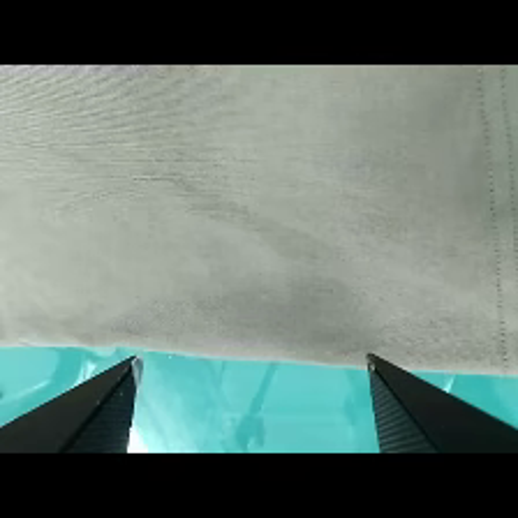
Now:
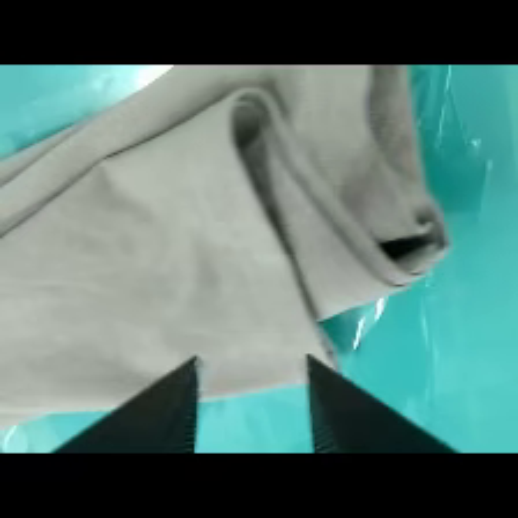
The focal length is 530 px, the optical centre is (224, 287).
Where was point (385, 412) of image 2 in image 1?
on the gripper
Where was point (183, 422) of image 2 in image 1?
on the gripper
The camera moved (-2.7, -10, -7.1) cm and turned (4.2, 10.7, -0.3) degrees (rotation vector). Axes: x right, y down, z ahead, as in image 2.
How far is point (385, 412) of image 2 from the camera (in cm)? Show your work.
In image 1: it moves with the camera, so can't triangulate
Depth ~ 12.0 cm
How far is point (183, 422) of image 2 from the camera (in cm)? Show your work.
In image 1: it moves with the camera, so can't triangulate
Depth ~ 14.0 cm
